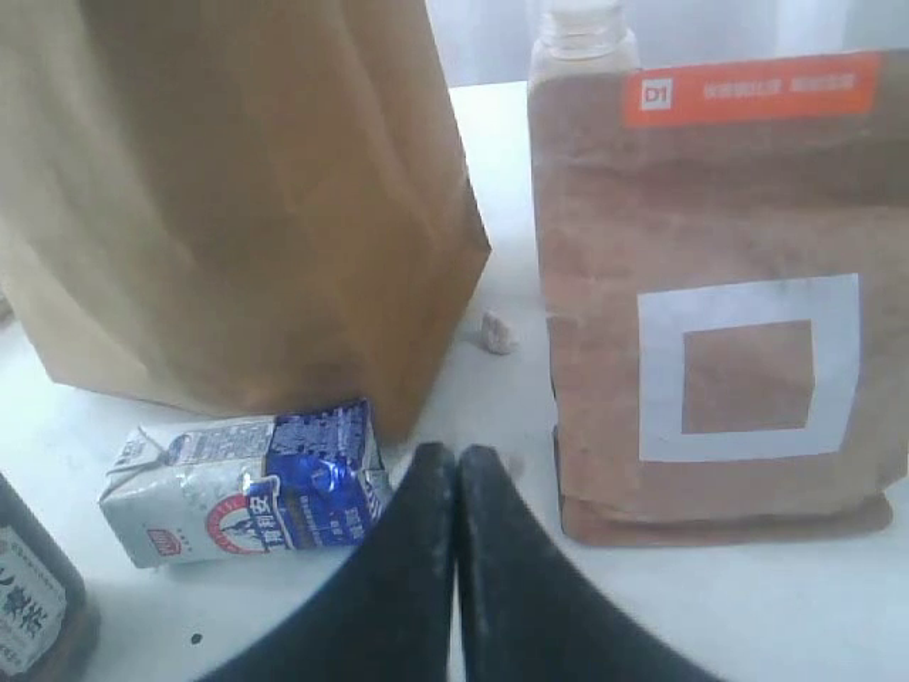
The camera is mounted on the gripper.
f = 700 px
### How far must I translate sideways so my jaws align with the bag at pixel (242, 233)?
Close to 7.4 centimeters left.

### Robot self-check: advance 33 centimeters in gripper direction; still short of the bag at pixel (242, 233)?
nope

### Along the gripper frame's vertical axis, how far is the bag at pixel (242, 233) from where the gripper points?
Should be 1.0 centimeters up.

